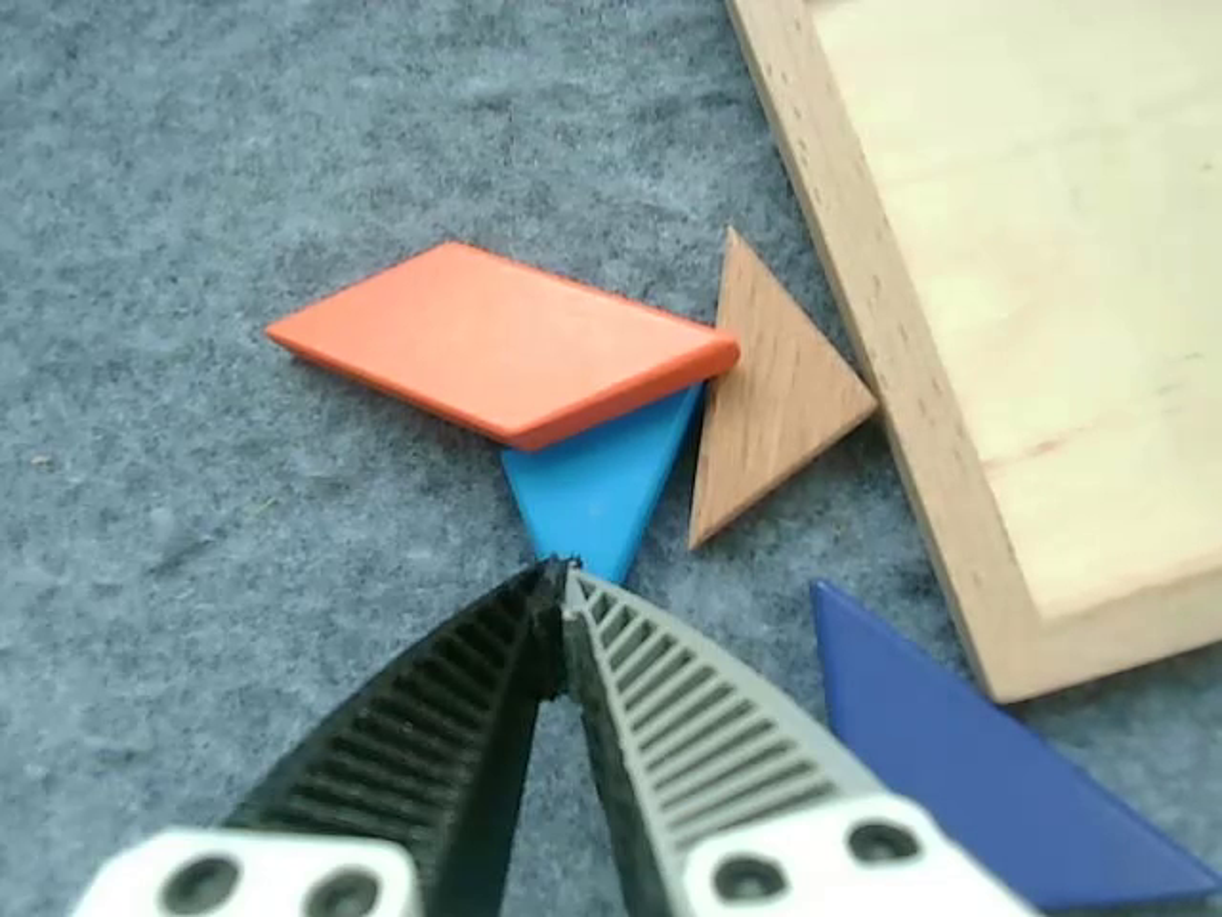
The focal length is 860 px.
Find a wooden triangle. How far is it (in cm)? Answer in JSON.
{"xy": [791, 396], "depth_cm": 12.0}
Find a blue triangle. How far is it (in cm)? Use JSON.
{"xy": [1054, 835], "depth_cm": 10.8}
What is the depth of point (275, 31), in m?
0.147
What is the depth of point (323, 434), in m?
0.140
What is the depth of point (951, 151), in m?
0.126
